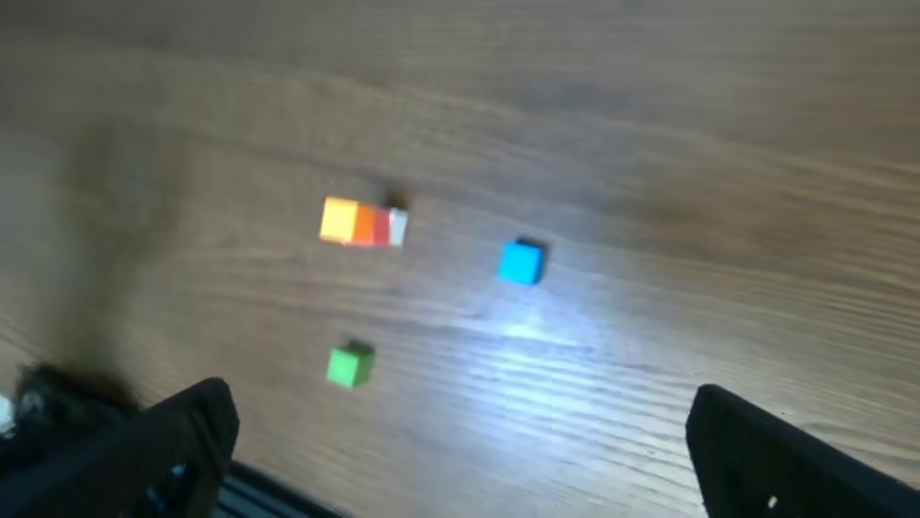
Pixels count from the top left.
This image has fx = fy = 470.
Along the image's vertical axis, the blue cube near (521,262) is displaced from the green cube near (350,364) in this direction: up.
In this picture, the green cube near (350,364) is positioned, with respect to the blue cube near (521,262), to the left.
